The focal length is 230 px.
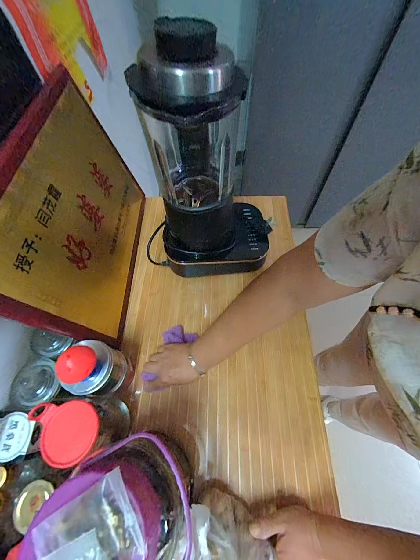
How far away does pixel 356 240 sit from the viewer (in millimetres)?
226

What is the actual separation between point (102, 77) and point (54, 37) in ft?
0.751

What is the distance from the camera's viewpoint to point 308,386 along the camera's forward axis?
480mm

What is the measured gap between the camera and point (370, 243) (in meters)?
0.216

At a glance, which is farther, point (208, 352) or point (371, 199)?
point (208, 352)

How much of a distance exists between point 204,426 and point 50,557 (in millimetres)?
297

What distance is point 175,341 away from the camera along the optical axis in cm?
49.6

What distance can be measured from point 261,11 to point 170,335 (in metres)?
0.486

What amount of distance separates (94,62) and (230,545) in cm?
106.1

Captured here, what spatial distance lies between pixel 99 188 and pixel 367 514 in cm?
127.5

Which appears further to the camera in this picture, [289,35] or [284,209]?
[284,209]

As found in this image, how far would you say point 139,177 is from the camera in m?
0.972

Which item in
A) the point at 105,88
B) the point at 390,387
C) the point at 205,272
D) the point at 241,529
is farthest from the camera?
the point at 105,88

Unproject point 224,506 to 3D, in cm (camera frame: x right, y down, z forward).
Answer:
(2.4, 36.5, 37.3)

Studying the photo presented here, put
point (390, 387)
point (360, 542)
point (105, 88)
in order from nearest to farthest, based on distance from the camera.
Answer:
point (390, 387) → point (360, 542) → point (105, 88)

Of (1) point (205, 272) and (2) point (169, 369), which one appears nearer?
(2) point (169, 369)

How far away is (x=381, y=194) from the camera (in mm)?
205

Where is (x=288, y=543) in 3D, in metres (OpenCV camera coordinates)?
(0.116, 0.391, 0.343)

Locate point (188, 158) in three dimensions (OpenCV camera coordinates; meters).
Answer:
(-0.043, -0.249, 0.473)

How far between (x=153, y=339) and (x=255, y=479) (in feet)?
1.089

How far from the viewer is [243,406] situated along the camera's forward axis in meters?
0.475

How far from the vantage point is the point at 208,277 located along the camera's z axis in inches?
23.45

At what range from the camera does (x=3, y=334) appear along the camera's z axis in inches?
15.93
